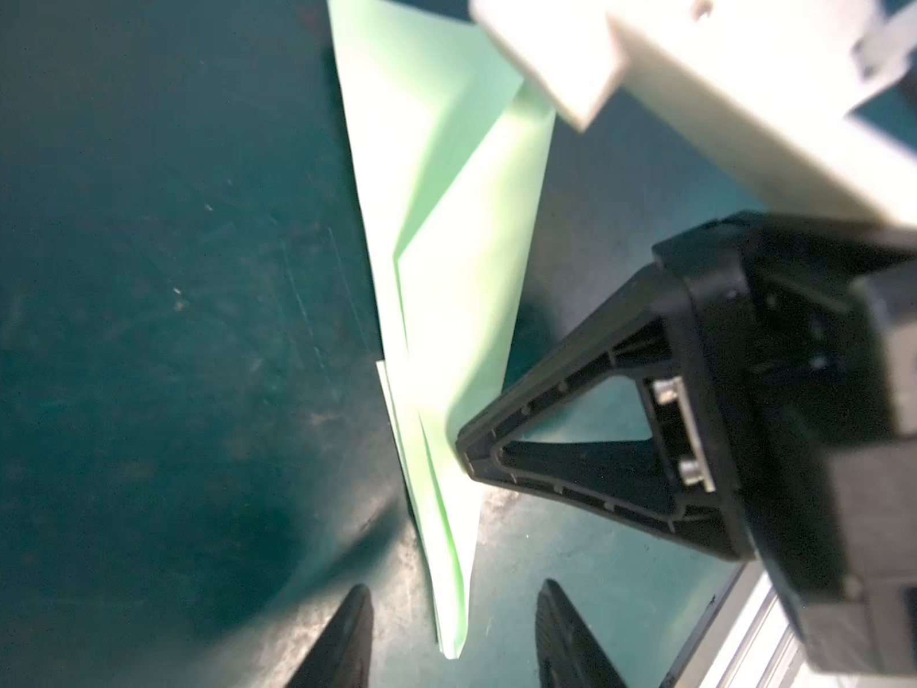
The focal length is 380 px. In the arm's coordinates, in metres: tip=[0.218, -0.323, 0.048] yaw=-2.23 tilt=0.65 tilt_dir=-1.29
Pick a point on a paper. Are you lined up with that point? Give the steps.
Paper: at (447, 120)
Where the gripper would land if lowered vertically: (404, 528)
Error right in the picture ≈ 0.012 m
Error up in the picture ≈ 0.131 m
Picture right, in the arm's axes = (cos(yaw), sin(yaw)) = (cos(-2.23), sin(-2.23)) = (-0.612, -0.790)
Picture up, in the arm's axes = (-sin(yaw), cos(yaw)) = (0.790, -0.612)
Move = error right * picture right + error up * picture up = 0.012 * (-0.612, -0.790) + 0.131 * (0.790, -0.612) = (0.096, -0.090) m
New position = tip + move = (0.218, -0.323) + (0.096, -0.090) = (0.314, -0.413) m
Distance to move = sqrt(0.096^2 + (-0.090)^2) = 0.132 m
Lined up (within 0.02 m)? 0.132 >= 0.02, so no
